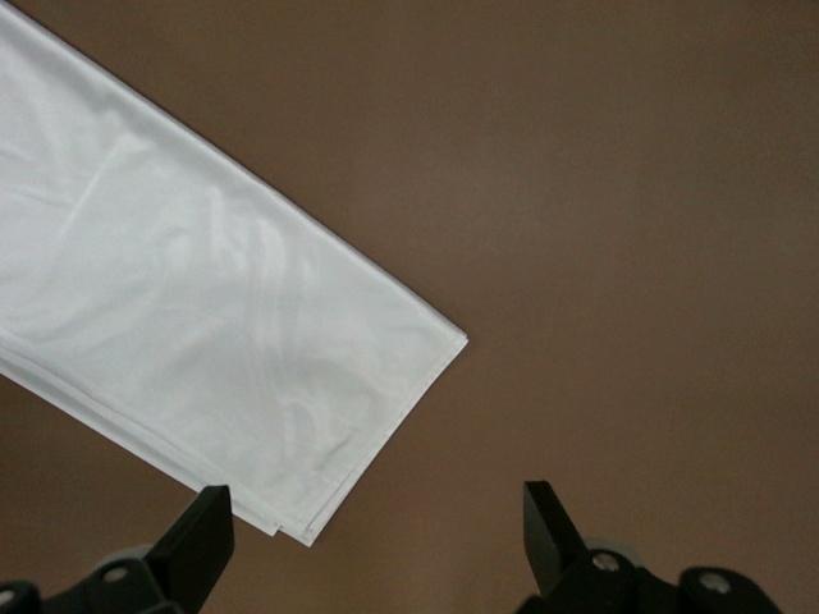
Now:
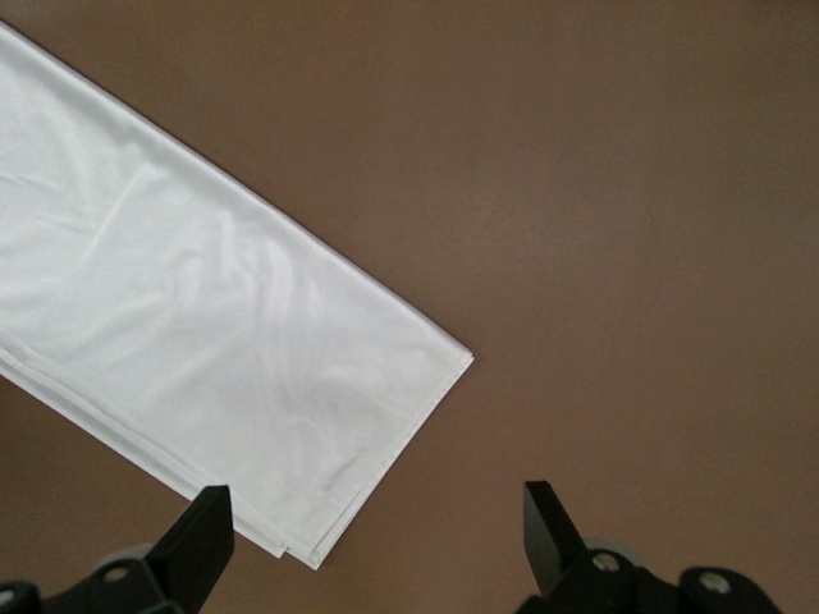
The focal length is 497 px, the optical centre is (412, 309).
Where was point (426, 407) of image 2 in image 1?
[420, 388]
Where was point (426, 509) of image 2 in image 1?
[418, 486]
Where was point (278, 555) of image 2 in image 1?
[271, 534]
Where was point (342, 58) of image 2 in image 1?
[338, 28]
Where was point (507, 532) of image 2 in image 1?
[495, 507]
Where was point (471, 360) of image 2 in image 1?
[466, 342]
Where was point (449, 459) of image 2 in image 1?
[442, 438]
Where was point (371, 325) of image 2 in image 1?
[366, 306]
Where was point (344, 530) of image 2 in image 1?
[337, 508]
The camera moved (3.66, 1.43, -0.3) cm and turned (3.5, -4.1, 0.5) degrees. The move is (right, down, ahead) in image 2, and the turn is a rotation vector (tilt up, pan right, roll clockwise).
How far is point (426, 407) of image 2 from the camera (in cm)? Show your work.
Same point in image 1: (420, 388)
Lens distortion: small
With the camera's turn undone = (420, 388) rotated by (-3.5, 4.1, -0.5) degrees = (457, 420)
Disparity in x = 457 - 426 = 31 px
Pixels from centre = 457 - 412 = 45 px
Depth = (focal length · move right - pixels from centre · move ahead) / disparity = (497 · 3.66 - 45 · (-0.3)) / 31 = (1819.02 - (-13.5)) / 31 = 1832.52 / 31 = 59.1 cm
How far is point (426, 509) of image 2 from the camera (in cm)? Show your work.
Same point in image 1: (418, 486)
Lens distortion: small
With the camera's turn undone = (418, 486) rotated by (-3.5, 4.1, -0.5) degrees = (456, 522)
Disparity in x = 456 - 426 = 30 px
Pixels from centre = 456 - 412 = 44 px
Depth = (focal length · move right - pixels from centre · move ahead) / disparity = (497 · 3.66 - 44 · (-0.3)) / 30 = (1819.02 - (-13.2)) / 30 = 1832.22 / 30 = 61.1 cm
